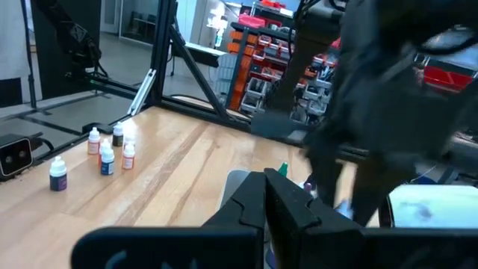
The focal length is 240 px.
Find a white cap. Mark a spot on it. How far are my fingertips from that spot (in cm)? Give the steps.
Where the fingertips would meet: at (263, 176), depth ≈ 10.9 cm
White cap: at (58, 167), depth ≈ 32.0 cm
Ahead = object depth − fingertip depth = 32.0 − 10.9 = 21.1 cm
Right of the fingertips ≈ -25.2 cm
Down from the fingertips ≈ 2.4 cm
Distance = √(ahead² + right² + down²) = √(21.1² + (-25.2)² + 2.4²) = 33.0 cm
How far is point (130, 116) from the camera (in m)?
0.616
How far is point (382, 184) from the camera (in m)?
0.188
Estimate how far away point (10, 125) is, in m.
1.911
